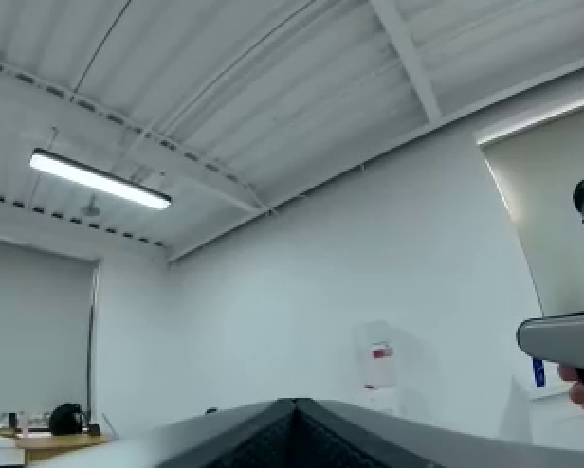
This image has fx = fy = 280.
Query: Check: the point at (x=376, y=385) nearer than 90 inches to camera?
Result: yes
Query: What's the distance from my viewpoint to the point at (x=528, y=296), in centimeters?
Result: It's 144.1 centimeters away.
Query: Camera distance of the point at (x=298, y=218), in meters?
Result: 2.735 meters.
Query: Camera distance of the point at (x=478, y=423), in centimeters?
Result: It's about 136.6 centimeters away.
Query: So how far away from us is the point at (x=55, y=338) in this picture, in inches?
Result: That's 98.2 inches.
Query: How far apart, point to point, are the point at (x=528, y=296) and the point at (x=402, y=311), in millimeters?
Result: ~829 millimeters
